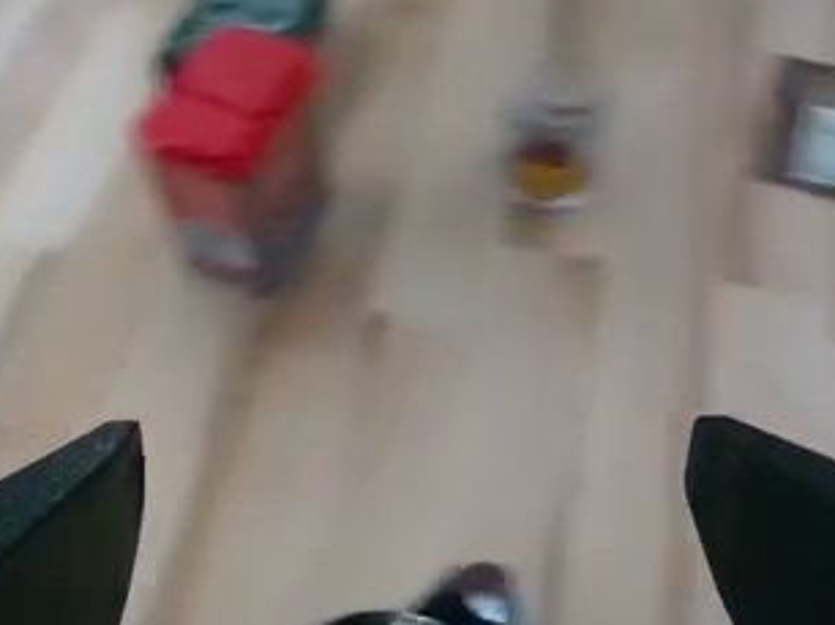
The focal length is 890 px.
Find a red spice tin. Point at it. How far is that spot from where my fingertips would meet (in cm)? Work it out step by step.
Where the fingertips would meet: pixel (420, 456), depth ~ 11.0 cm
Red spice tin: pixel (225, 137), depth ~ 30.0 cm
Ahead = object depth - fingertip depth = 30.0 - 11.0 = 19.0 cm
Right of the fingertips ~ -4.8 cm
Down from the fingertips ~ -7.4 cm
Total distance = sqrt(ahead**2 + right**2 + down**2) = sqrt(19.0**2 + (-4.8)**2 + (-7.4)**2) = 20.9 cm
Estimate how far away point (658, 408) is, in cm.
32.4
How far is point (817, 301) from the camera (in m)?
0.343
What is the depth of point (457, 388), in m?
0.334
